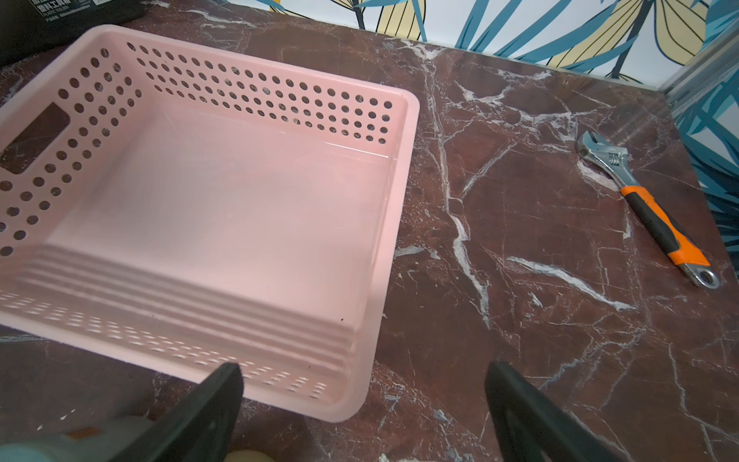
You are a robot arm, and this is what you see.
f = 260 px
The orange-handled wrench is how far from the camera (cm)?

33.0 cm

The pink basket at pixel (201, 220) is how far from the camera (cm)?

27.2 cm

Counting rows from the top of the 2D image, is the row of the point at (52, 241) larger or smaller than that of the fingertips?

smaller

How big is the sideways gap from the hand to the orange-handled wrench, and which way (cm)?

31.2 cm to the right

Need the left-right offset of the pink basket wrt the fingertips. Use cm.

17.2 cm to the left

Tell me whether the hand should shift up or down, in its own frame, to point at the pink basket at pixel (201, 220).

down

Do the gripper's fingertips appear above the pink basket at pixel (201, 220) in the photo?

no

